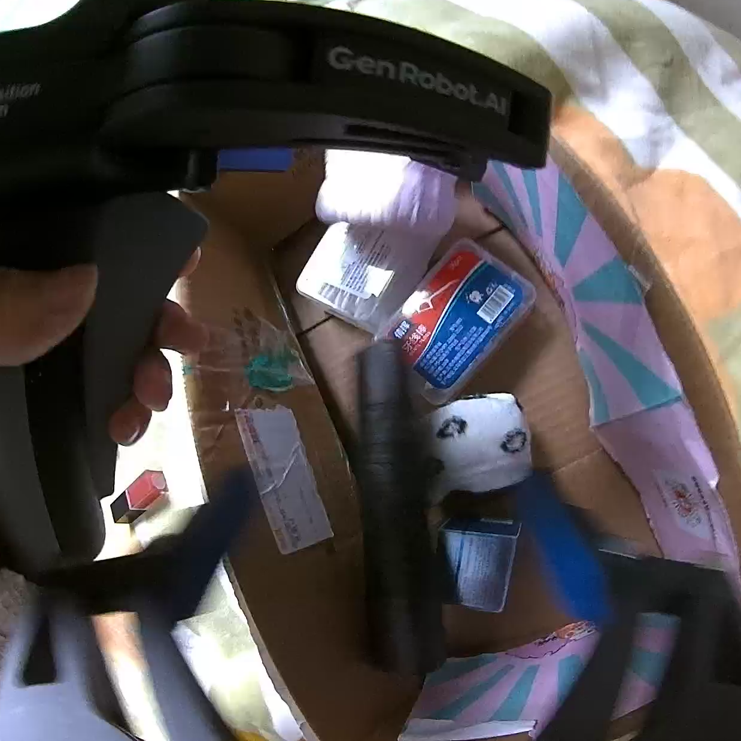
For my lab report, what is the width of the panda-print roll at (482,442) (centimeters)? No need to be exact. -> 4 centimeters wide.
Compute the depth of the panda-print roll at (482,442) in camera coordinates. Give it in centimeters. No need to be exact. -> The depth is 15 centimeters.
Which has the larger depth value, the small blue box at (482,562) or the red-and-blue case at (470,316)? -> The red-and-blue case, I'd say.
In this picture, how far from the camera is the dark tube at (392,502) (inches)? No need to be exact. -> Looks like 6 inches.
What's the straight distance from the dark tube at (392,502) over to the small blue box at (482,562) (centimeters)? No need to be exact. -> Somewhere around 5 centimeters.
